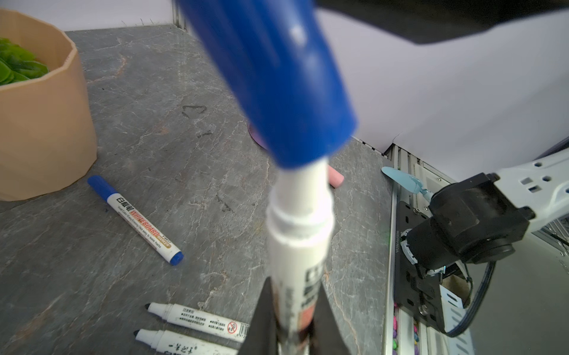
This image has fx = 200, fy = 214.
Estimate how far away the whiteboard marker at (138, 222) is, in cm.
22.5
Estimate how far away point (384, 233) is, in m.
0.34
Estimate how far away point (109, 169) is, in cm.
24.9
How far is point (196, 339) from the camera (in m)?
0.17
